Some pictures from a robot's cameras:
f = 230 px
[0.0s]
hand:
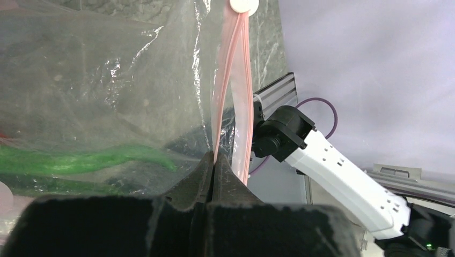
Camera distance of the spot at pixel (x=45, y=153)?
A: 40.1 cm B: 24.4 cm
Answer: B
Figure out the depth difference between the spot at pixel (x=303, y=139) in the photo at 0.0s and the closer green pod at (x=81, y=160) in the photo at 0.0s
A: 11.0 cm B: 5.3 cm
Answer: A
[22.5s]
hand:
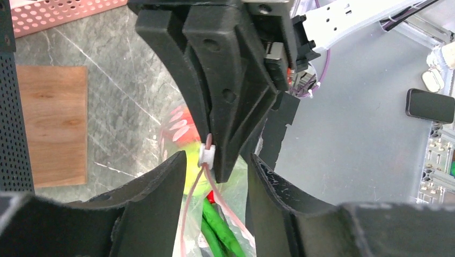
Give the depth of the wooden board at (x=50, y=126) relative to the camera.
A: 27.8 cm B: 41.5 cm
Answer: B
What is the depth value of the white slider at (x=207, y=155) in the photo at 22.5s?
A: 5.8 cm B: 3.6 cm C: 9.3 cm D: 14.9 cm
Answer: D
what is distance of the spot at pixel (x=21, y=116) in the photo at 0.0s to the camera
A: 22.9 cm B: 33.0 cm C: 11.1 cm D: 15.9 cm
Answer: A
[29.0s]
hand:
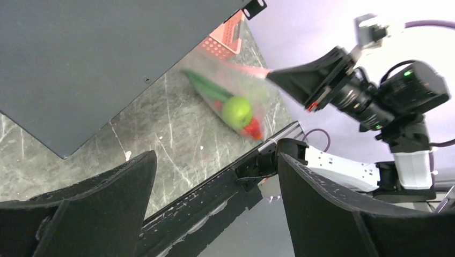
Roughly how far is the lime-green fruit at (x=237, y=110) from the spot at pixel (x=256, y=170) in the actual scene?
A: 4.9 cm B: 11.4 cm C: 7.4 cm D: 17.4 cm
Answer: D
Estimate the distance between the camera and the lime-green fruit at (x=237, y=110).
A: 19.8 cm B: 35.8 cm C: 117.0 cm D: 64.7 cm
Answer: D
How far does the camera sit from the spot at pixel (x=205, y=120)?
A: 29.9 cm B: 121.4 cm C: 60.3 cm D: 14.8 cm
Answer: C
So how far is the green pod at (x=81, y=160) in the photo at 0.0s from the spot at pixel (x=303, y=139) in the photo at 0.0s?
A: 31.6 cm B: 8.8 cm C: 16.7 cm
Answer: A
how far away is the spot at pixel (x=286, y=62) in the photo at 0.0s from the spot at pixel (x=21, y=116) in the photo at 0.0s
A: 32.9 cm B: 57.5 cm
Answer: B
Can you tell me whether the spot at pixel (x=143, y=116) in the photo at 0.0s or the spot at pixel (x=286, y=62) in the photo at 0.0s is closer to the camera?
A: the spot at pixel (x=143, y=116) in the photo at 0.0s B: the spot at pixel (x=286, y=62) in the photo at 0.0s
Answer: A
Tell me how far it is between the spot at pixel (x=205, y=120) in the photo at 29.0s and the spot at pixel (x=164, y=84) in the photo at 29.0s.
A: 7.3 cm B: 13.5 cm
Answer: B
